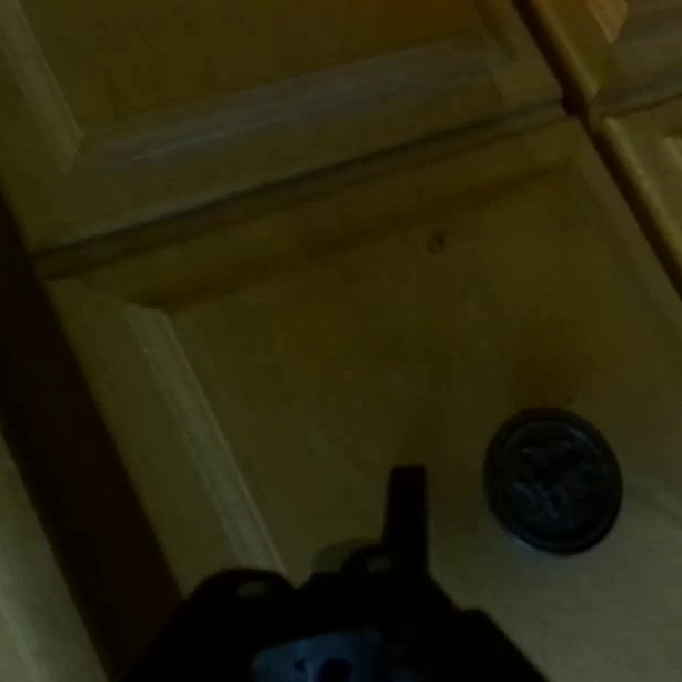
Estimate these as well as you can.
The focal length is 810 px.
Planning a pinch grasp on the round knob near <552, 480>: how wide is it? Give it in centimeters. 2.9
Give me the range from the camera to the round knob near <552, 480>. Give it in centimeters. 16.4
